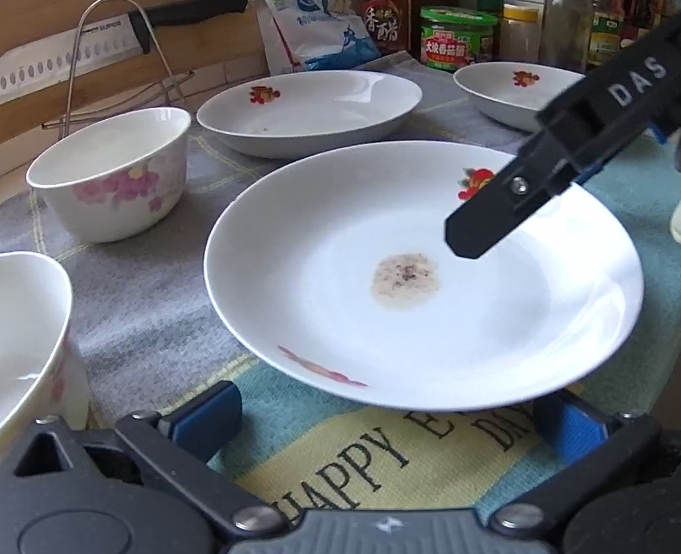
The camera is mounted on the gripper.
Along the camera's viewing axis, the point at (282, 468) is 13.2 cm out.
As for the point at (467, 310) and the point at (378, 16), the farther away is the point at (378, 16).
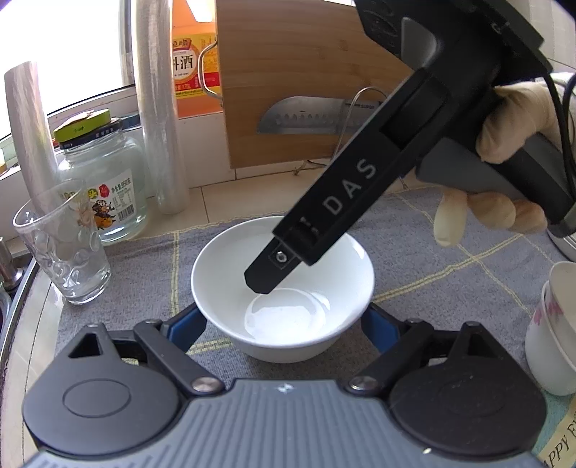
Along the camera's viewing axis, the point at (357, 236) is 27.7 cm out.
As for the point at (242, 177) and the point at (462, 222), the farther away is the point at (242, 177).
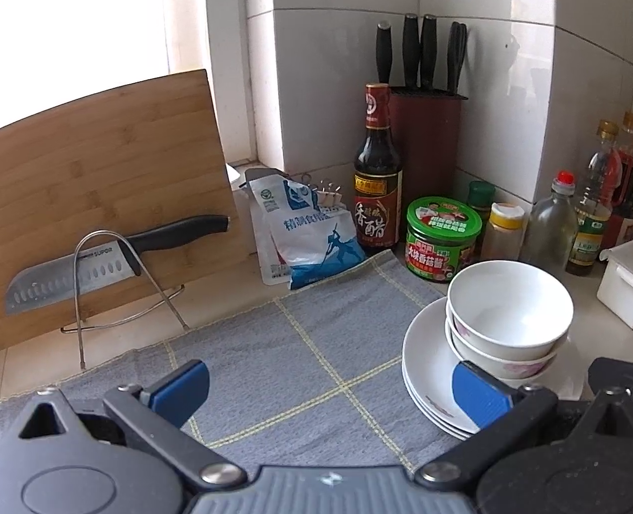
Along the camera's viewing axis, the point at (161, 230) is 37.9 cm out.
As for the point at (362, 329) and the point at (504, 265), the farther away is the point at (362, 329).
